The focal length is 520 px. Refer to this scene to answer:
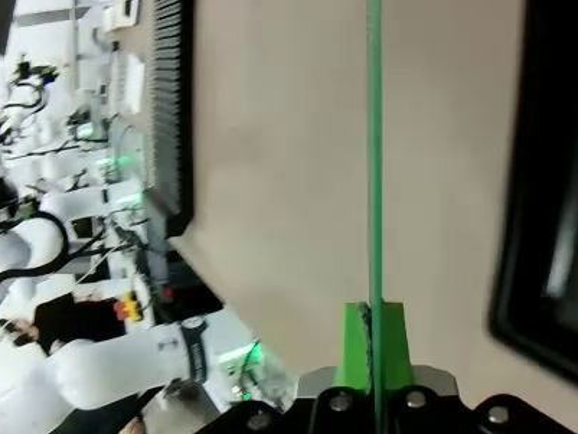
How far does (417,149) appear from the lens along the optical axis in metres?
0.307

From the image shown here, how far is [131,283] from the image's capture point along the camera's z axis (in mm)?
2305

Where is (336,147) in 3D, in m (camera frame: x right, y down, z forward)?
(0.036, -0.053, 0.392)

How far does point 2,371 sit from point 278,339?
4.455m

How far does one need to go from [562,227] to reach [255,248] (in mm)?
391

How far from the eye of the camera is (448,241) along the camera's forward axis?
0.291 m

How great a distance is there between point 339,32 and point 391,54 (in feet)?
0.221

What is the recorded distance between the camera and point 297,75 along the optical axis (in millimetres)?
434

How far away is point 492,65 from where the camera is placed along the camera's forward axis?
9.56 inches

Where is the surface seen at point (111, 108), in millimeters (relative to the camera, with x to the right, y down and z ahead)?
(-838, -492, 2299)

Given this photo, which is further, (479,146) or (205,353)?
(205,353)

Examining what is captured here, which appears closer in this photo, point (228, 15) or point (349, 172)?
point (349, 172)

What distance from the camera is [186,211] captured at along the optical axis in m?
0.750

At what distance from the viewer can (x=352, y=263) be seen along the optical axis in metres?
0.393

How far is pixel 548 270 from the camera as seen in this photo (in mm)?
219

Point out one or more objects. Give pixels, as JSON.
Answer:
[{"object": "PCB", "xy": [374, 139]}]

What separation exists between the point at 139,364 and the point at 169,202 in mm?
319

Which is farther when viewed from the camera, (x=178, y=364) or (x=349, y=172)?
(x=178, y=364)
